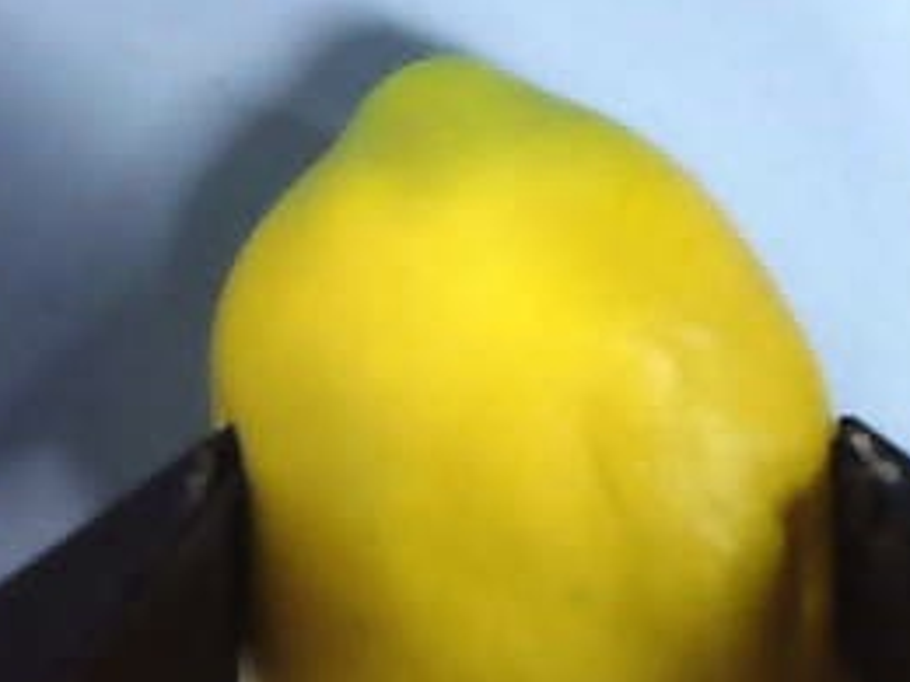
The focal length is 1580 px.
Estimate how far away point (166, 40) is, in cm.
16.7
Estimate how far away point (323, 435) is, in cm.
11.9
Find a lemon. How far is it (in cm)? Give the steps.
Location: (526, 396)
Edge pixels: (252, 559), (823, 494)
Size in pixels = √((823 - 252)² + (559 - 494)²) = 575 px
Real size ≈ 4.4 cm
Depth = focal length · real size / size in pixels = 1580 · 4.4 / 575 = 12.1 cm
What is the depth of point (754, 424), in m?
0.118
